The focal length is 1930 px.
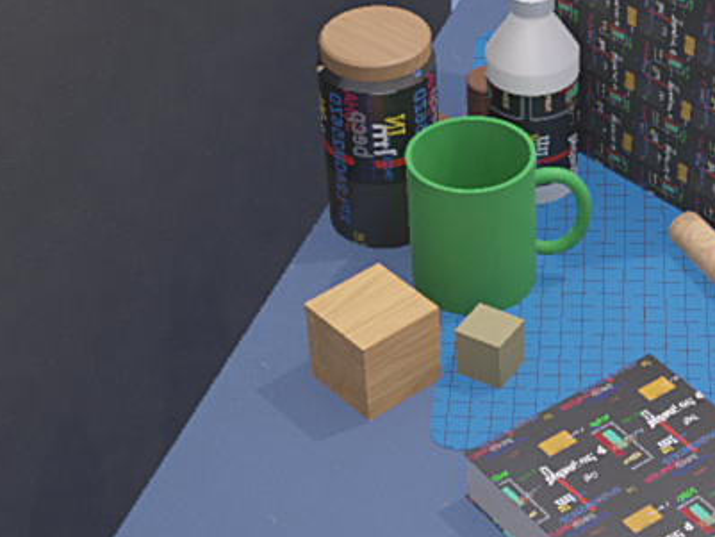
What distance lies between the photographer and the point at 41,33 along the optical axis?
4.466 ft

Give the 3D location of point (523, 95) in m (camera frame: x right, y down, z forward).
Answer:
(0.112, -0.117, 1.298)

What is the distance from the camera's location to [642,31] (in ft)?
4.207

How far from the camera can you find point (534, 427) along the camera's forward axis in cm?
112.9

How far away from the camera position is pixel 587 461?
1.105 metres

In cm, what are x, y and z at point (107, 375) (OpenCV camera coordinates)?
(-20.0, 8.6, 156.6)

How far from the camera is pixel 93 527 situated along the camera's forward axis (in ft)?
5.233

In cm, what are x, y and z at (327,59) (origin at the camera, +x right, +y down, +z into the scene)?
(-2.0, -13.5, 124.8)

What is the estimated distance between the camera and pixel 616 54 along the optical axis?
1.315 meters

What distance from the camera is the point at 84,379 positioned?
1528 millimetres

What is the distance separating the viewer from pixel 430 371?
3.968 feet

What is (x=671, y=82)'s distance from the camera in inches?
50.54
